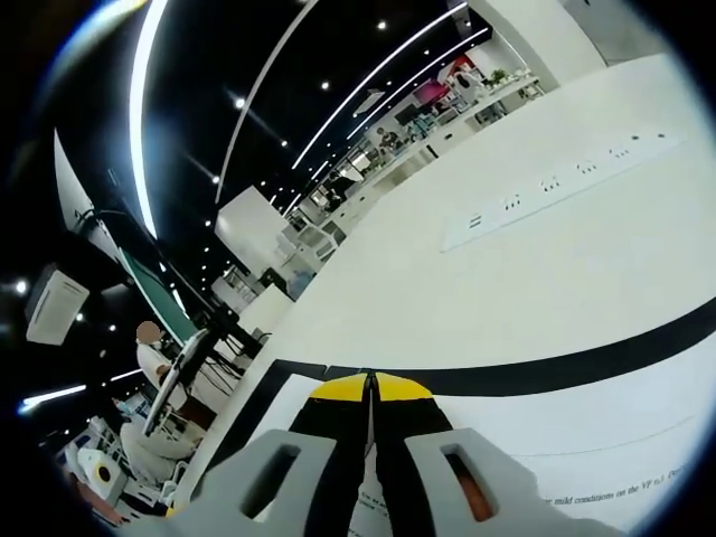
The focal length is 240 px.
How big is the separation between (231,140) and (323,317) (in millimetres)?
3684

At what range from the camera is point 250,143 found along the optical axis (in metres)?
3.381

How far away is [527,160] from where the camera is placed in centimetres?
21.0

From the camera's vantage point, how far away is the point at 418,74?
4427mm

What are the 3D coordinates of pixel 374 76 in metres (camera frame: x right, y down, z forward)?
(0.142, -4.119, 3.664)

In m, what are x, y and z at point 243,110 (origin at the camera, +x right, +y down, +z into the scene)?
(-1.568, -2.067, 2.146)

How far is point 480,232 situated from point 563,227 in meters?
0.082

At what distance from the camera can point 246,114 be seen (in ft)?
7.663

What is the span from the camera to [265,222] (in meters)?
4.273

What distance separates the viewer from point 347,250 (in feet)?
1.873

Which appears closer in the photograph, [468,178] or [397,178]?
[468,178]

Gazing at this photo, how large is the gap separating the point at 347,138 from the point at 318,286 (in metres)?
5.675

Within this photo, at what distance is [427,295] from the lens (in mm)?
180

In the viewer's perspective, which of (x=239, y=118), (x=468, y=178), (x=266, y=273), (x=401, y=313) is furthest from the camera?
(x=266, y=273)

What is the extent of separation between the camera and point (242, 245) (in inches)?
159.19

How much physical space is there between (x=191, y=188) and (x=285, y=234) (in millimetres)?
1911

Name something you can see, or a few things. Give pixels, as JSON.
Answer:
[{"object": "printed page", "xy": [581, 448]}]

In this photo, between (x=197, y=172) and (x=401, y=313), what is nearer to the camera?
(x=401, y=313)
